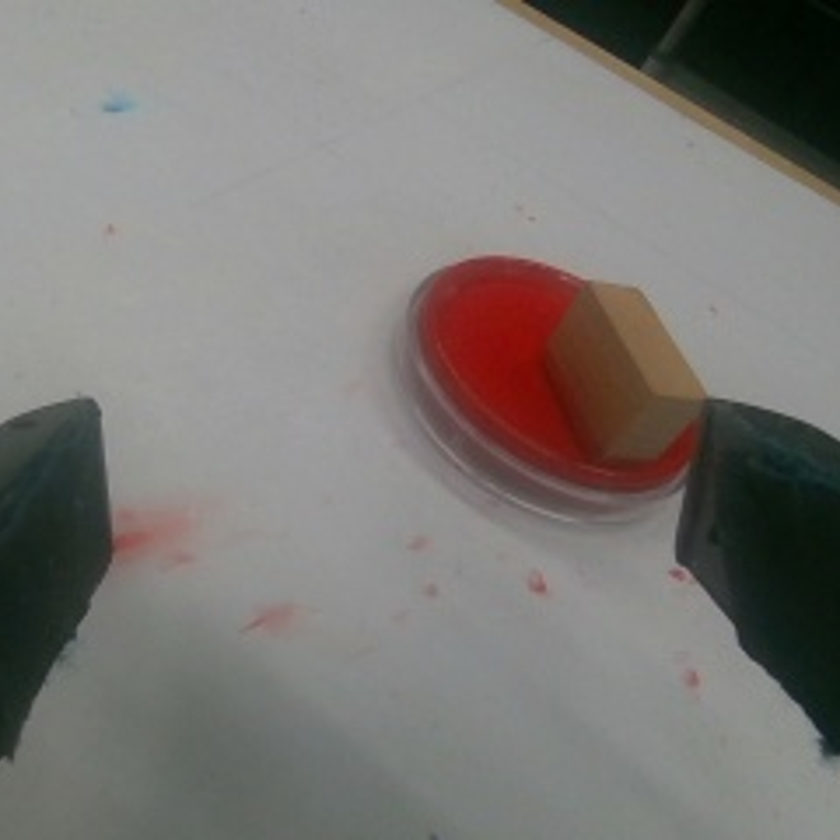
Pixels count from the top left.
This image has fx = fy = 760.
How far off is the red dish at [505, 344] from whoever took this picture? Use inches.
7.3 inches.
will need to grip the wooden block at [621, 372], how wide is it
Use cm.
2.4 centimetres.
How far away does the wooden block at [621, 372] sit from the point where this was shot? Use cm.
15.8 centimetres.
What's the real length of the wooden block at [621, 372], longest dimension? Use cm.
3.9 centimetres.
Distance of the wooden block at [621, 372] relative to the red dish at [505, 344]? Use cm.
3.4 centimetres.
